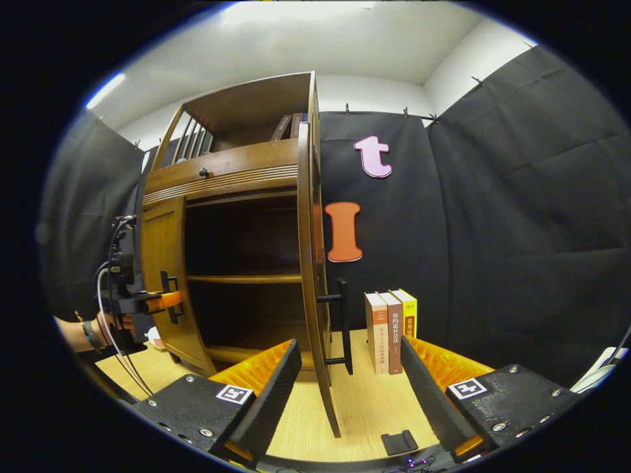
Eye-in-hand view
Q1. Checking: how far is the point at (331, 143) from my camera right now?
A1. 43.7 inches

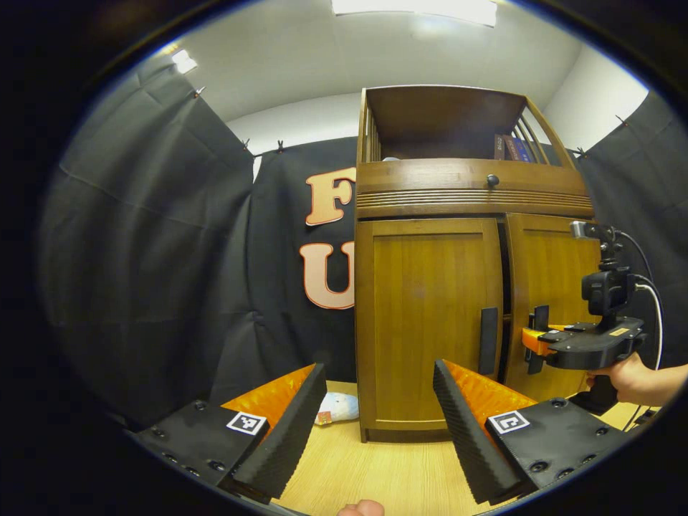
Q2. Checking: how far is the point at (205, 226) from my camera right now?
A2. 30.5 inches

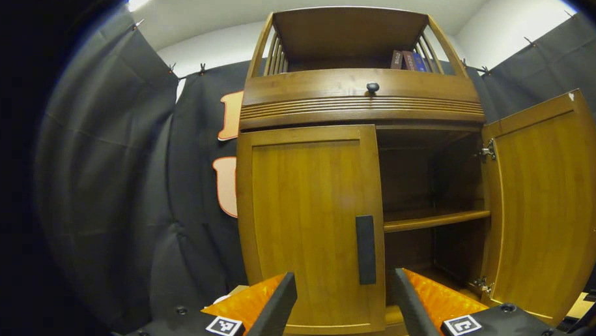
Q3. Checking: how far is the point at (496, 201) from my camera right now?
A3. 10.9 inches

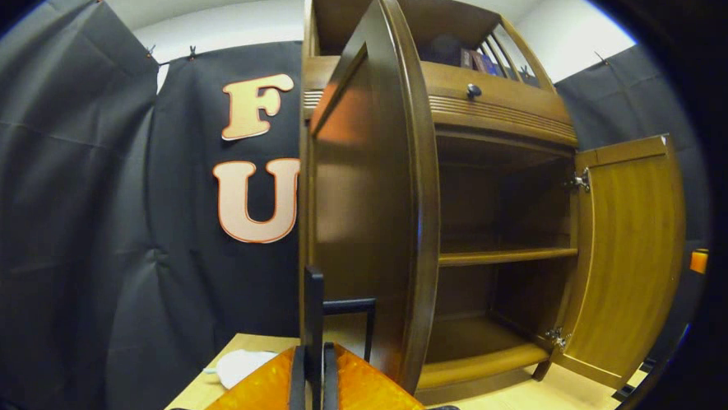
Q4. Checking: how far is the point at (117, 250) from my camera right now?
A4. 20.2 inches

